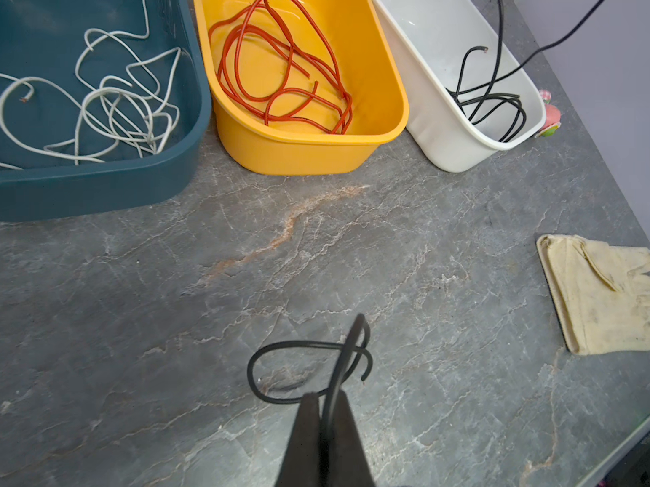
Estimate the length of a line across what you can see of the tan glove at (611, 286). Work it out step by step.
True size ≈ 13.3 cm
Edges: (608, 244), (616, 350)
Size in the image = √((616 − 608)² + (350 − 244)²) = 106 px
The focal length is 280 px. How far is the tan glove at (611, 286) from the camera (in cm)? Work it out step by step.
Distance from the camera = focal length × true size ÷ size in the image = 280 × 13.3 ÷ 106 = 35.1 cm
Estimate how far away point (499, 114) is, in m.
0.368
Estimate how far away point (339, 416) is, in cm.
7.9
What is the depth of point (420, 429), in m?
0.226
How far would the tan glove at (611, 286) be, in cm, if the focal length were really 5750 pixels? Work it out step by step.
Distance from the camera = focal length × true size ÷ size in the image = 5750 × 13.3 ÷ 106 = 721.5 cm
